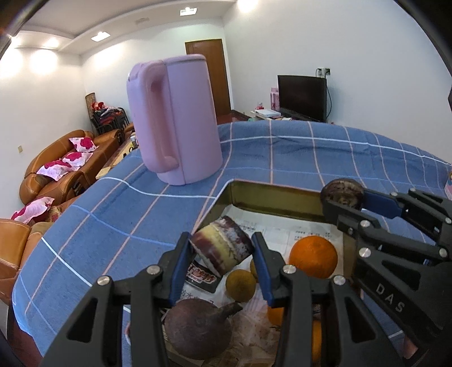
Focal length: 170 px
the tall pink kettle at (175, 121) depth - 23.4cm
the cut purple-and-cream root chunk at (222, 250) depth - 9.4cm
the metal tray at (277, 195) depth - 19.5cm
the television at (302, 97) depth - 142.1cm
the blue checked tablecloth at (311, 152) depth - 30.4cm
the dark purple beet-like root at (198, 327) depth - 8.0cm
